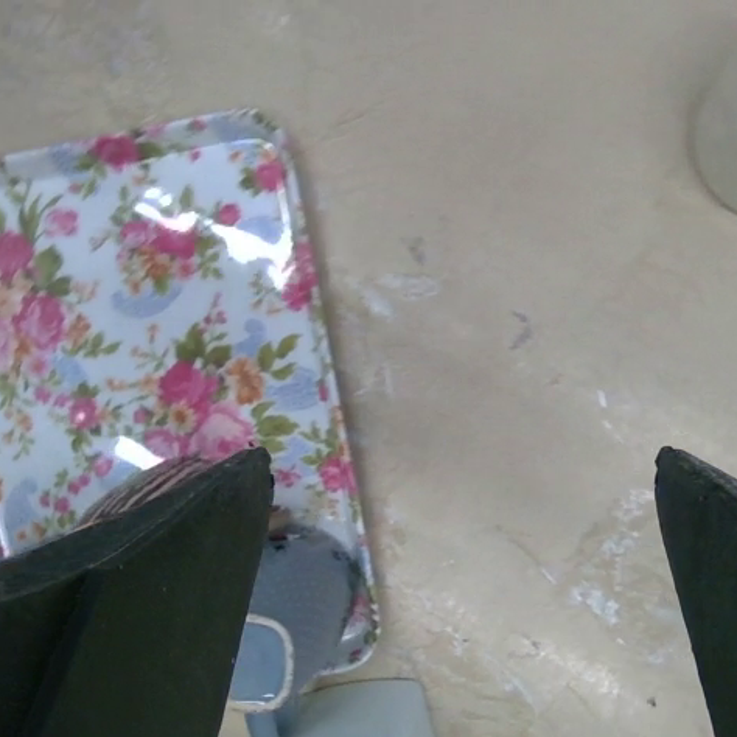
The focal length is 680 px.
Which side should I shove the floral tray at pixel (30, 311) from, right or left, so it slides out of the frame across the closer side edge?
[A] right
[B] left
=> [A]
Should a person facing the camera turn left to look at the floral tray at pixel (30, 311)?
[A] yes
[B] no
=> [B]
